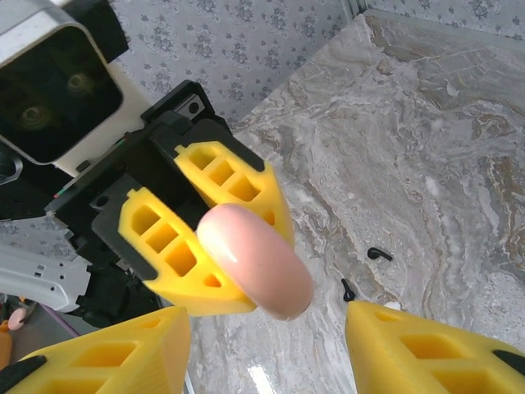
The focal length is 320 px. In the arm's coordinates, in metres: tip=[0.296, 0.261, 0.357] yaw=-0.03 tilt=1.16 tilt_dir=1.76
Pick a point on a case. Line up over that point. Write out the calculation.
Case: at (256, 261)
Going straight down, the gripper lands at: (275, 323)
Error right in the picture ≈ 0.001 m
Error up in the picture ≈ 0.014 m
Picture right, in the arm's axes = (cos(yaw), sin(yaw)) = (cos(-0.03), sin(-0.03)) = (1.000, -0.030)
Picture up, in the arm's axes = (-sin(yaw), cos(yaw)) = (0.030, 1.000)
Move = error right * picture right + error up * picture up = 0.001 * (1.000, -0.030) + 0.014 * (0.030, 1.000) = (0.001, 0.014) m
New position = tip + move = (0.296, 0.261) + (0.001, 0.014) = (0.297, 0.275) m
Length of the move = sqrt(0.001^2 + 0.014^2) = 0.014 m
Lined up before moving (within 0.02 m)? 0.014 < 0.02, so yes
